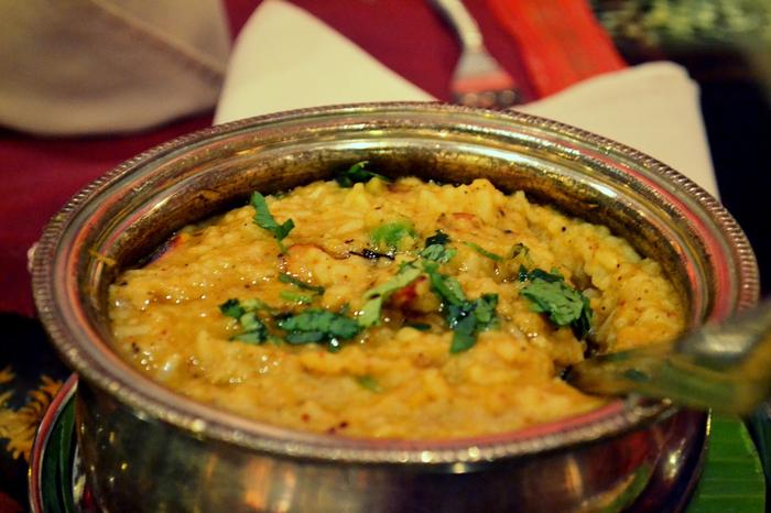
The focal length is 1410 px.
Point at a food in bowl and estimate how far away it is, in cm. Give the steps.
Location: (391, 308)
Edges: (113, 313), (677, 304)
Size in the image = √((677 − 113)² + (313 − 304)²) = 564 px
True size ≈ 13.3 cm
Distance = focal length × true size ÷ size in the image = 1410 × 13.3 ÷ 564 = 33.2 cm
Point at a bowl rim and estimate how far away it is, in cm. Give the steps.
Location: (335, 444)
Edges: (49, 334), (753, 301)
Size in the image = √((753 − 49)² + (334 − 301)²) = 705 px
True size ≈ 14.1 cm
Distance = focal length × true size ÷ size in the image = 1410 × 14.1 ÷ 705 = 28.2 cm
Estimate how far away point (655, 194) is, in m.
0.36
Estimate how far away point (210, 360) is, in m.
0.31
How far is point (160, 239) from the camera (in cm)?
37.2
